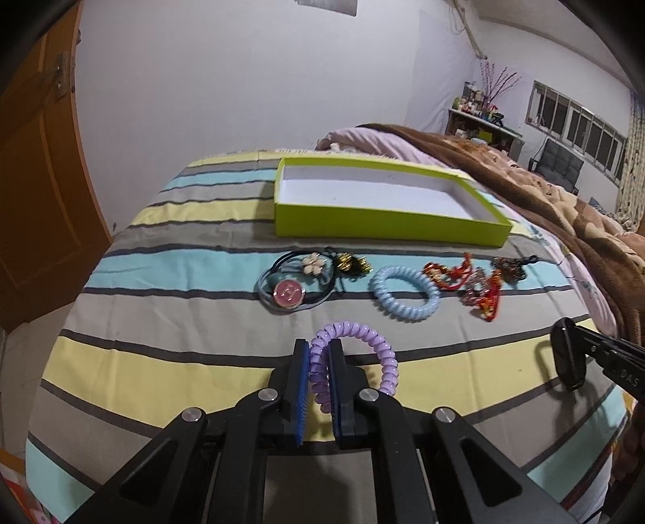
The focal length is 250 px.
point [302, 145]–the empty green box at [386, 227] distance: 132.7 centimeters
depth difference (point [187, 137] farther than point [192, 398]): 80.0 centimeters
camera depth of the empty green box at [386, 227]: 22.2 centimeters
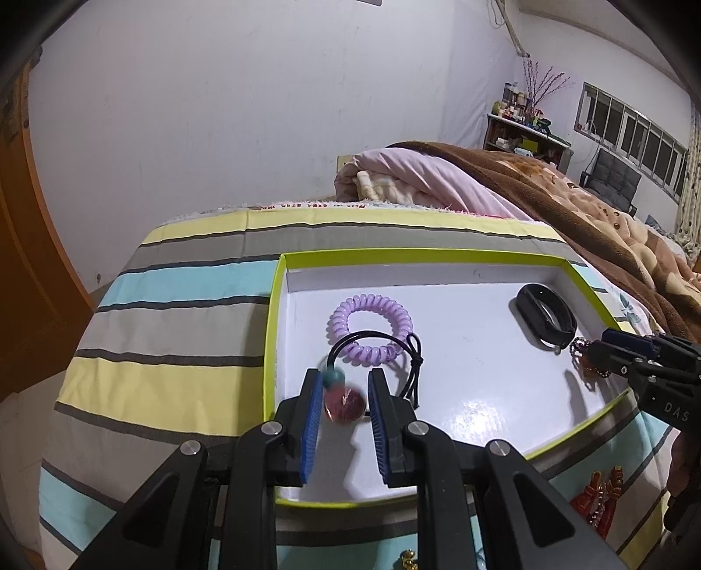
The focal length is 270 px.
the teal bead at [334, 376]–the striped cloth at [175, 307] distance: 14.0 centimeters
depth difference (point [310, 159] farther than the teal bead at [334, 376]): 99.1 centimeters
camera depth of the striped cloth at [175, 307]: 17.9 centimeters
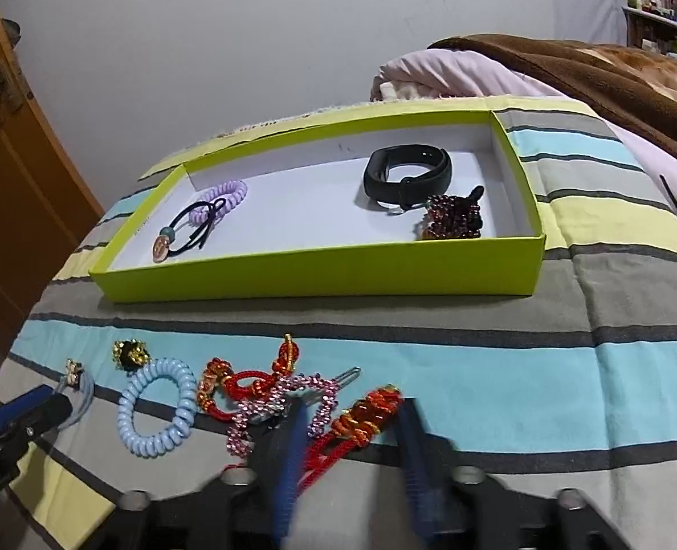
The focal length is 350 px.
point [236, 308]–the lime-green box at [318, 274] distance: 5.7 centimeters
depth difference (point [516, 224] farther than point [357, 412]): 5.3 centimeters
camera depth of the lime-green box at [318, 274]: 16.0 centimeters
